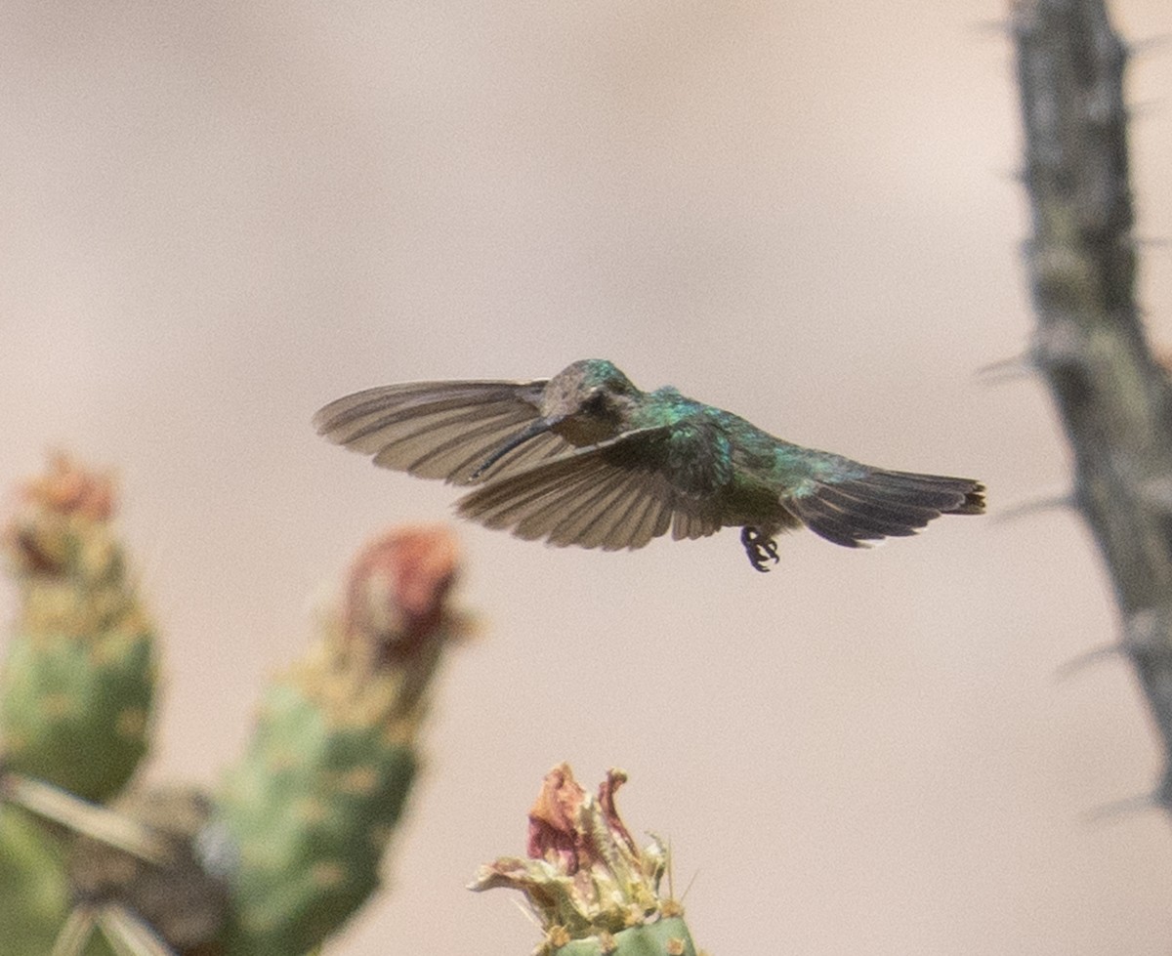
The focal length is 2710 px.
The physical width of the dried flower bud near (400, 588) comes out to 1.7 cm.
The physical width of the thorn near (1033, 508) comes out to 0.3 cm.
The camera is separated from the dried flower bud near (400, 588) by 43.2 cm.
